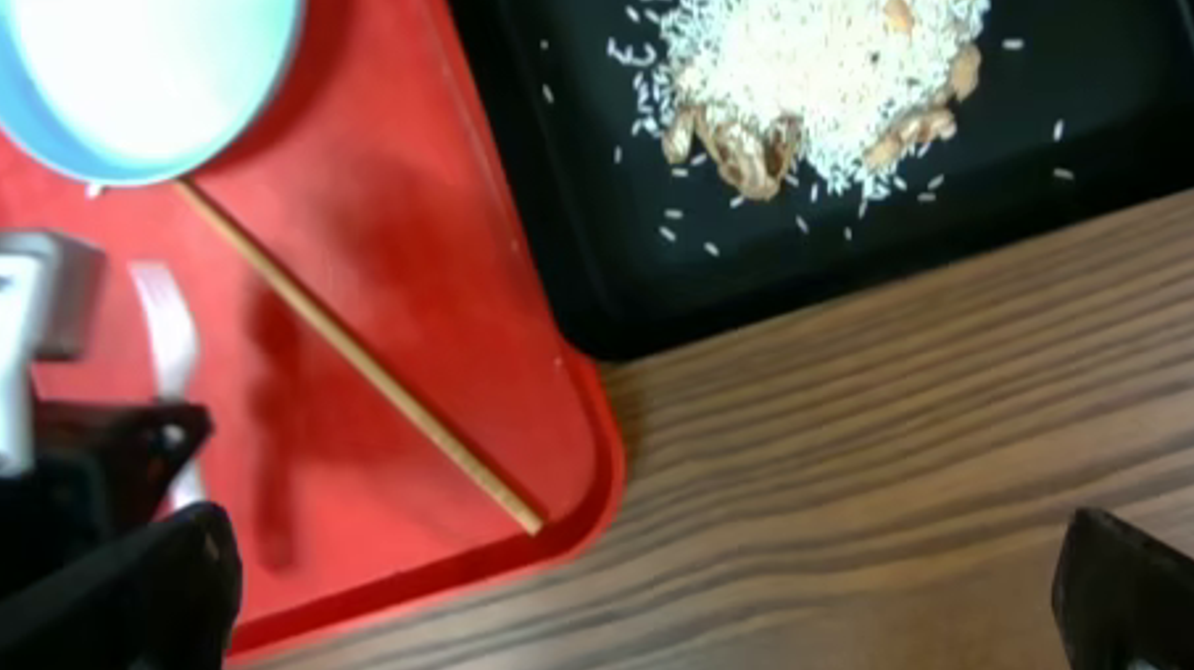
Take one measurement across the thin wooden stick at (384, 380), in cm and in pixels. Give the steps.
Real span ≈ 23.3 cm
Opposite edges: (178, 182), (539, 529)
Span in pixels = √((539 − 178)² + (529 − 182)²) = 501 px
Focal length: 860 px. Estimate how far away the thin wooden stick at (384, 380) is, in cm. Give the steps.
Depth = focal length × real span / span in pixels = 860 × 23.3 / 501 = 40.0 cm
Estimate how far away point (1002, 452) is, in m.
0.340
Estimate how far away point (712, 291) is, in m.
0.356
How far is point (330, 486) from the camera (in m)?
0.400
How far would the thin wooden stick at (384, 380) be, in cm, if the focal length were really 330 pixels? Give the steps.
Depth = focal length × real span / span in pixels = 330 × 23.3 / 501 = 15.3 cm
